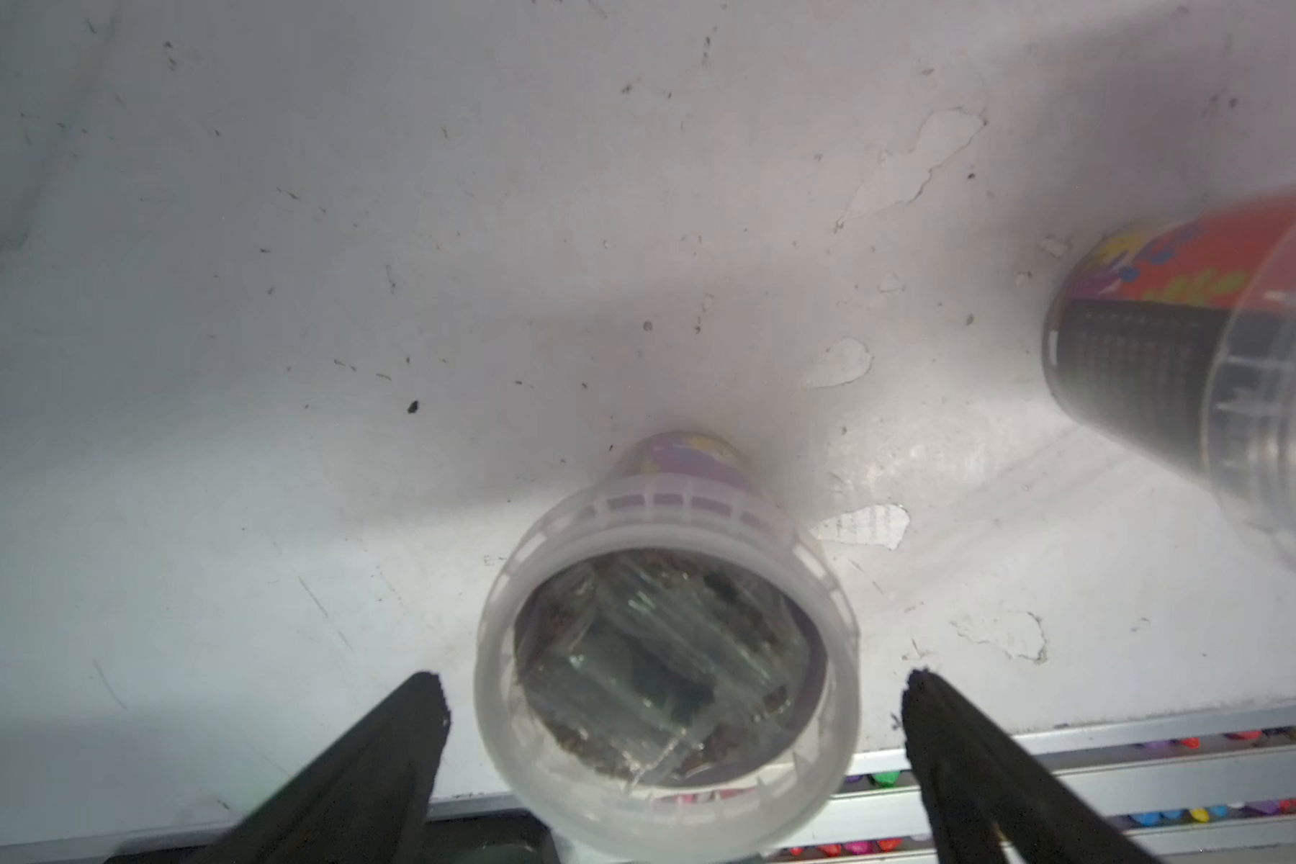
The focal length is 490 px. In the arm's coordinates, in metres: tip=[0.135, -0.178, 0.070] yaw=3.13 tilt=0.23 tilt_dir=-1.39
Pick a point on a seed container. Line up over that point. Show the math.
Seed container: at (667, 657)
Where the gripper would land: (680, 700)
Error right in the picture ≈ -0.002 m
Error up in the picture ≈ 0.013 m
Picture right, in the arm's axes = (cos(yaw), sin(yaw)) = (cos(3.13), sin(3.13)) = (-1.000, 0.012)
Picture up, in the arm's axes = (-sin(yaw), cos(yaw)) = (-0.012, -1.000)
Move = error right × picture right + error up × picture up = -0.002 × (-1.000, 0.012) + 0.013 × (-0.012, -1.000) = (0.002, -0.013) m
Target = tip + move = (0.135, -0.178) + (0.002, -0.013) = (0.137, -0.191) m
Length of the move = √(0.002² + (-0.013)²) = 0.013 m
Already lined up (within 0.02 m)? 0.013 < 0.02, so yes
